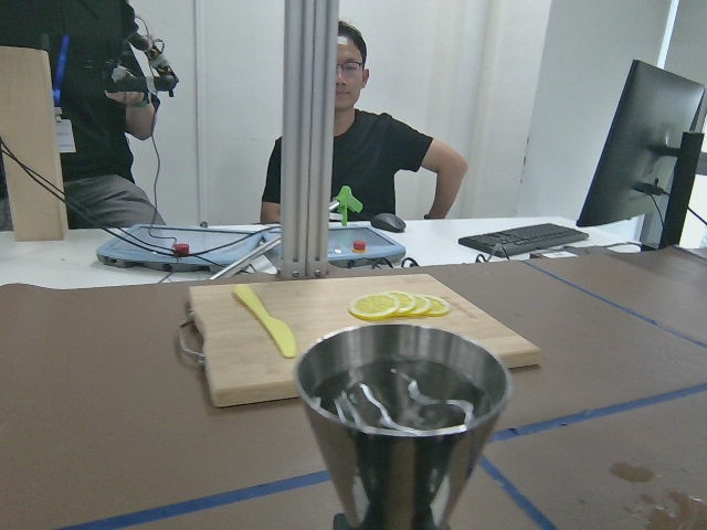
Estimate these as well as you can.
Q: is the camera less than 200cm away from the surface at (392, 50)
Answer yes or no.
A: No
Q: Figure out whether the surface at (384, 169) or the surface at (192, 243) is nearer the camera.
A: The surface at (192, 243)
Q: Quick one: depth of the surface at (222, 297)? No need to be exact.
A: 59cm
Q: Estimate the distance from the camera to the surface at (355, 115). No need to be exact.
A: 171cm
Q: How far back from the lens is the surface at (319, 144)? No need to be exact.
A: 66cm
